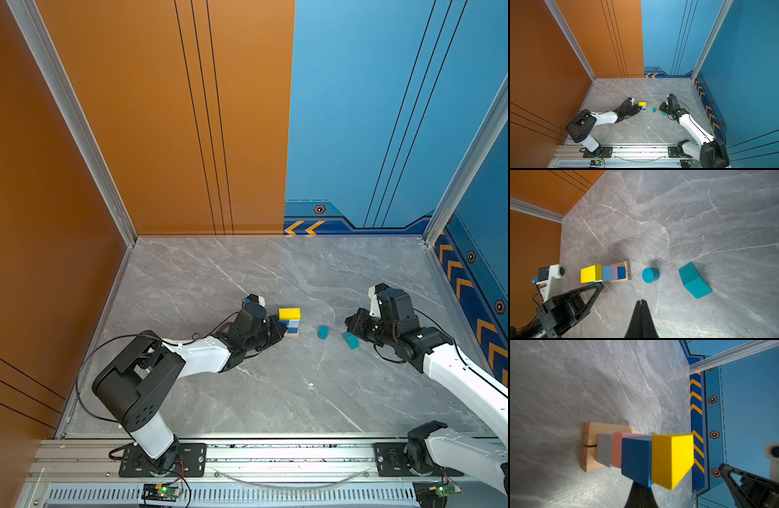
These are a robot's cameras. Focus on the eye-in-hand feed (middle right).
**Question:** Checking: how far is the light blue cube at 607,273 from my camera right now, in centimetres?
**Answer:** 21.3

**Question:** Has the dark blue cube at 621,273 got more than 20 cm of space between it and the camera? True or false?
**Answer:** true

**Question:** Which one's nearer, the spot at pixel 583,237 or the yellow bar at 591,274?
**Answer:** yellow bar at 591,274

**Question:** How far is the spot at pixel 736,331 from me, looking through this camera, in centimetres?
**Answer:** 14.2

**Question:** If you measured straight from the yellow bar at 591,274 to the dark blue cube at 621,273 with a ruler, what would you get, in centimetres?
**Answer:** 7.5

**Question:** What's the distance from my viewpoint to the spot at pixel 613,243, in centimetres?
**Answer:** 32.7

